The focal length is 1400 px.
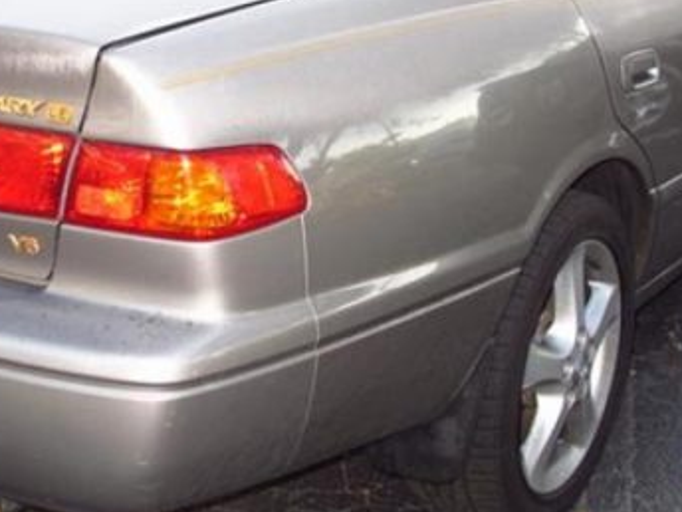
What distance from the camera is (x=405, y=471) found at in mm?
2951

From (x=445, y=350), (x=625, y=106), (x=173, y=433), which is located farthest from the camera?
(x=625, y=106)

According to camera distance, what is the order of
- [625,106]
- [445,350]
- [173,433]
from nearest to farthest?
[173,433] → [445,350] → [625,106]

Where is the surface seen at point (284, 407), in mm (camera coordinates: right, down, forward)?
(-96, 251, 2360)

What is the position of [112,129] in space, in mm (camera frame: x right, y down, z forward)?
(-367, -201, 2218)

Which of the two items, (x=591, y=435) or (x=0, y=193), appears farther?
(x=591, y=435)

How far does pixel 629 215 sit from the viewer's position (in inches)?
135

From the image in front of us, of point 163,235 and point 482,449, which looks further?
point 482,449

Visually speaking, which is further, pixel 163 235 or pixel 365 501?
pixel 365 501

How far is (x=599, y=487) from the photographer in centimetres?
346

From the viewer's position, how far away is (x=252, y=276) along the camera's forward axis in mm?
2274

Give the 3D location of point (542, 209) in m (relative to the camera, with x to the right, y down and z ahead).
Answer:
(0.41, -0.10, 2.88)

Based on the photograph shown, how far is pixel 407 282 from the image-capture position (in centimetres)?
254

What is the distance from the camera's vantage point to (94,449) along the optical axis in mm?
2241

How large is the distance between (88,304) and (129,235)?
14 cm

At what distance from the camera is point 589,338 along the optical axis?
327 cm

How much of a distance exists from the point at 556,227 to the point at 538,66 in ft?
1.11

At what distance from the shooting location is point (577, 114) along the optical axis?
3.00 metres

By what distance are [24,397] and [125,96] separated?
1.68 feet

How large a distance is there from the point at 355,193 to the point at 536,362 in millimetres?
839

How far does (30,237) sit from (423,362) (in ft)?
2.55

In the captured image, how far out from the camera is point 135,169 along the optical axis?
7.30 feet

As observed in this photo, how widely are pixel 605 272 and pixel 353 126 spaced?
3.55 feet
